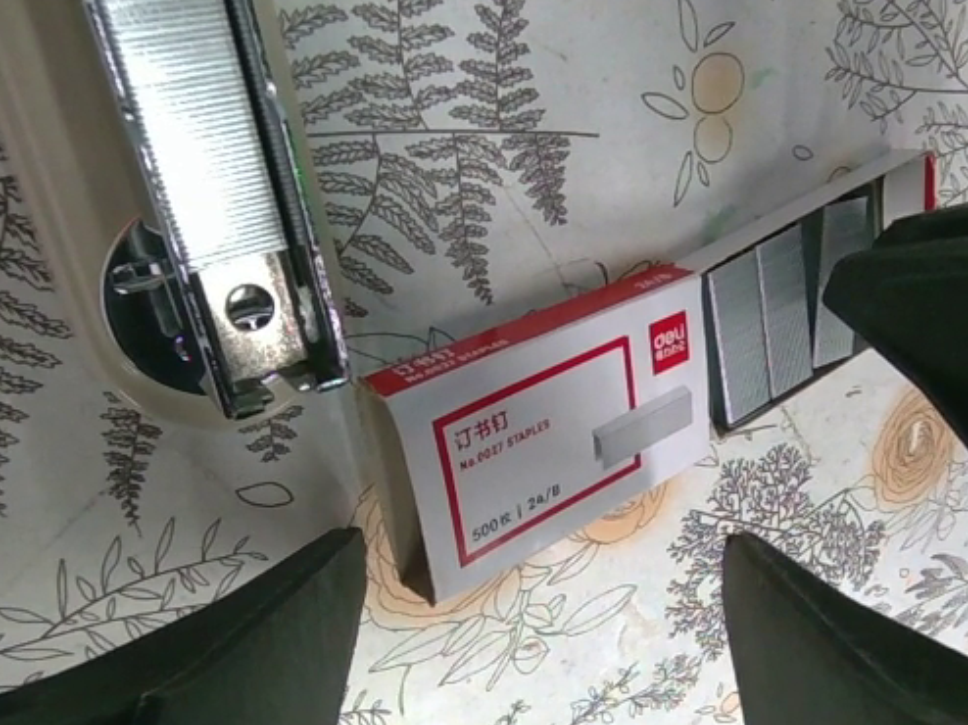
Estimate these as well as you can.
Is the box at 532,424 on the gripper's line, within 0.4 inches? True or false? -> False
